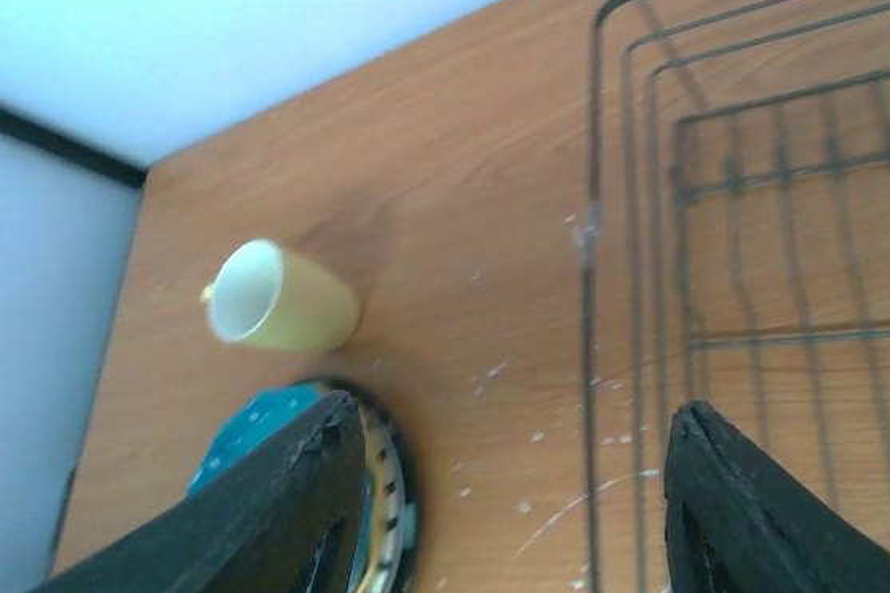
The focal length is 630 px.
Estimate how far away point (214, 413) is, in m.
0.603
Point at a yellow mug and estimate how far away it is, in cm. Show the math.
Location: (290, 296)
Endpoints: (215, 277), (349, 338)
Apparent size = √((349 - 215)² + (338 - 277)²) = 147 px
Physical size ≈ 12.1 cm
Distance = focal length · physical size / apparent size = 630 · 12.1 / 147 = 51.9 cm
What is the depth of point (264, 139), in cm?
73.9
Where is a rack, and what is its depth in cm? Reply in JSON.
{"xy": [590, 469], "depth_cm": 40.1}
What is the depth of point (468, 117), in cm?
58.2
